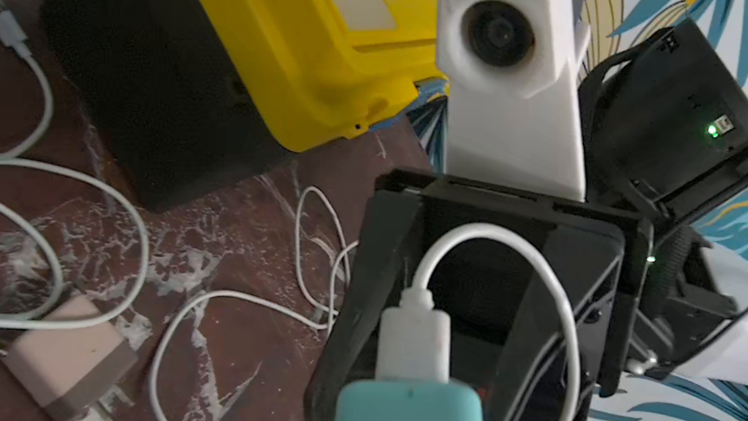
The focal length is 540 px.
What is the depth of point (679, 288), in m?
0.271
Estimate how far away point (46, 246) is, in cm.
29.0
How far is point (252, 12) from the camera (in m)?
0.257
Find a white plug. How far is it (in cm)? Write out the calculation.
Pixel: (401, 330)
Endpoints: (378, 332), (449, 335)
Span in the image = sqrt((449 - 378)^2 + (335 - 332)^2) = 71 px
Physical span: about 1.4 cm
Depth = focal length * physical span / span in the image = 540 * 1.4 / 71 = 10.6 cm
